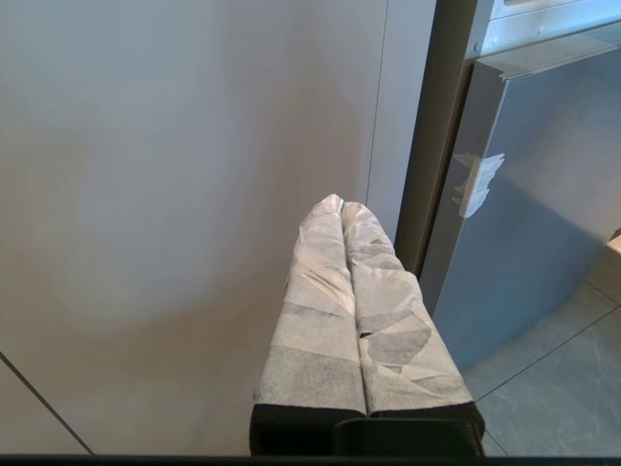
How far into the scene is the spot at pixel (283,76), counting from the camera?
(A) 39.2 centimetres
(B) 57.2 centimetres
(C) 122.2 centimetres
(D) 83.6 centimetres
(A)
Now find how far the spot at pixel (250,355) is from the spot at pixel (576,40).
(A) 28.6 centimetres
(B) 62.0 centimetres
(B)
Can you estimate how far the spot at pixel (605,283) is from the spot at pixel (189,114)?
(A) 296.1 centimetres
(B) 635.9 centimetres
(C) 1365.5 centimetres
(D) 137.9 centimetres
(D)
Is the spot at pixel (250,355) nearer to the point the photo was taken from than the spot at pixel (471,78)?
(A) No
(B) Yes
(A)
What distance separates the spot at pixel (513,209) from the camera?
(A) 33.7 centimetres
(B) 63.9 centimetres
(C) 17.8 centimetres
(B)
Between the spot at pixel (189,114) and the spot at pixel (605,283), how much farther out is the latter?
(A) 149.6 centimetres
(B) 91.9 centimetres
(B)
